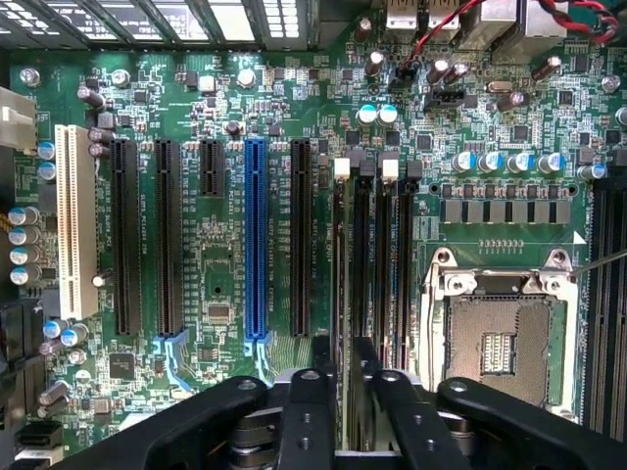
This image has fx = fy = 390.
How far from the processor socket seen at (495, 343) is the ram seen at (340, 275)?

around 8 centimeters

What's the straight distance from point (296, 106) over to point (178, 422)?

around 14 centimeters

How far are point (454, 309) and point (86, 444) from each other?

around 19 centimeters

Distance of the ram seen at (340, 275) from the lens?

around 18 centimeters

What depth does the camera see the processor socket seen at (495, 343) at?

around 19 centimeters

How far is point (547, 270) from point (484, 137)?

around 7 centimeters

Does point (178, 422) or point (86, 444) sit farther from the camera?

point (86, 444)

